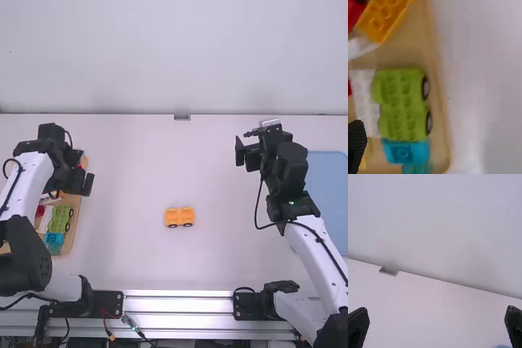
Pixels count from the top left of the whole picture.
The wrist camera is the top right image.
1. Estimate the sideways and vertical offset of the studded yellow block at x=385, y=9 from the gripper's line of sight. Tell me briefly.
Approximately 0.070 m left and 0.035 m up.
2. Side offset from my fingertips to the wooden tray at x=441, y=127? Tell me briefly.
0.021 m left or so.
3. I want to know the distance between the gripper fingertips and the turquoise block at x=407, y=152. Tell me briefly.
roughly 0.178 m
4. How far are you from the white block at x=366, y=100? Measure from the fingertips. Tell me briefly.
Around 0.180 m to the white block at x=366, y=100.
